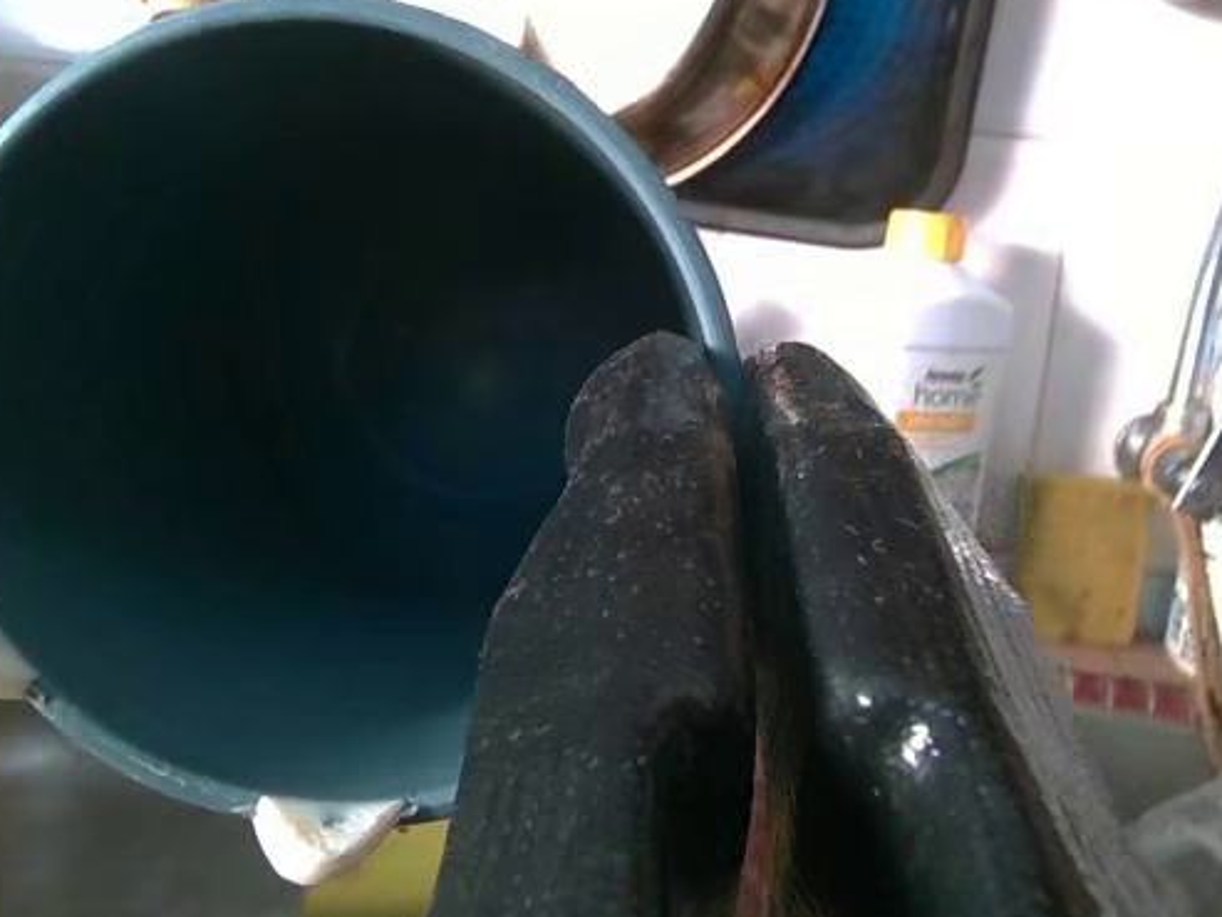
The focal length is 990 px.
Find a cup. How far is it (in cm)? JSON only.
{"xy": [271, 296], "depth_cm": 16.4}
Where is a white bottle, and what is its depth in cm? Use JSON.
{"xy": [930, 363], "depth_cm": 48.9}
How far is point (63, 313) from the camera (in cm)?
12.3
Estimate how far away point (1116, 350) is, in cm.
56.0
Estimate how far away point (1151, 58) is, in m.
0.543
